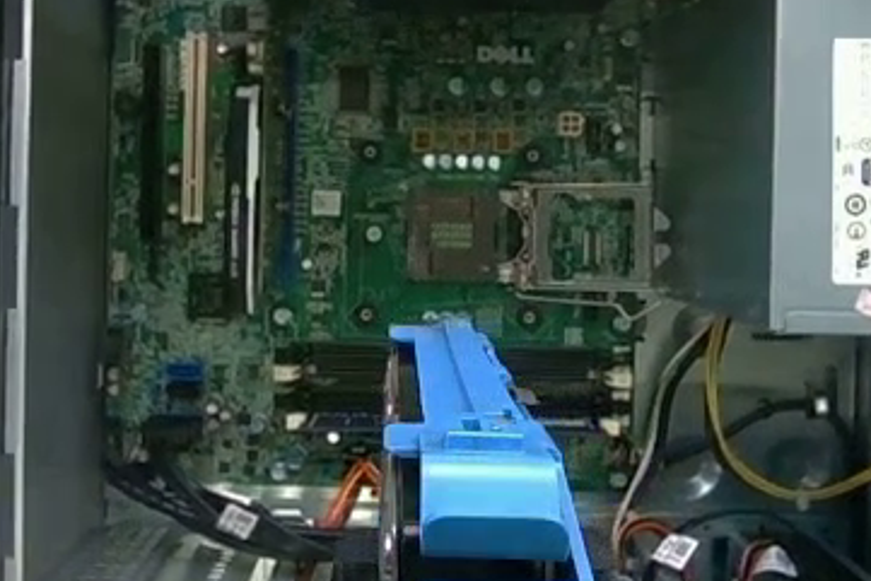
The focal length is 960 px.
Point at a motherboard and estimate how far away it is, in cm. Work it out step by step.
Location: (343, 169)
Opposite edges: (112, 216), (655, 226)
Apparent size = sqrt((655 - 112)**2 + (226 - 216)**2) = 543 px
Real size ~ 24.7 cm
Distance = focal length * real size / apparent size = 960 * 24.7 / 543 = 43.7 cm
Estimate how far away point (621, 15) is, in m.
0.44
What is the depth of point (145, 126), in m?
0.44
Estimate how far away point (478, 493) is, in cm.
12.4
